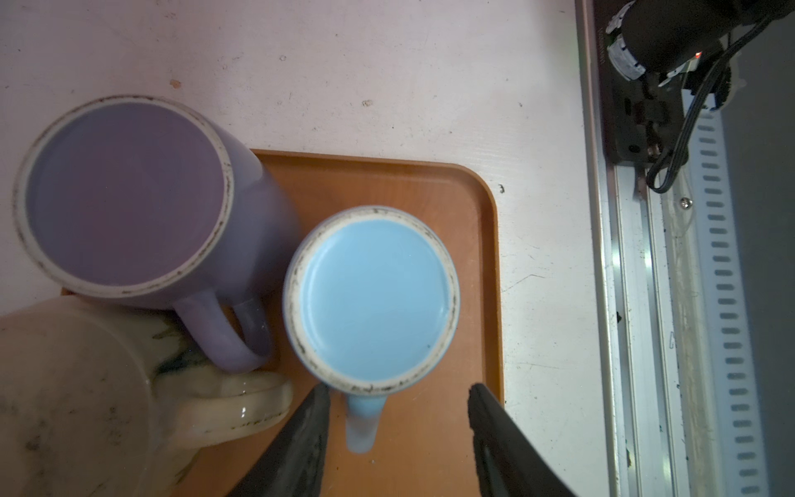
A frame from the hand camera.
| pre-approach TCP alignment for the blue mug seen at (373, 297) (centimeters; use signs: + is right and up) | [-1, 3] |
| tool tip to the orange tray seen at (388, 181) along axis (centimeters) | 14 |
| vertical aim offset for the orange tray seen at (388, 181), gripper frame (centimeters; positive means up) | 3 |
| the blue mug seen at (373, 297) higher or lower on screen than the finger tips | higher |
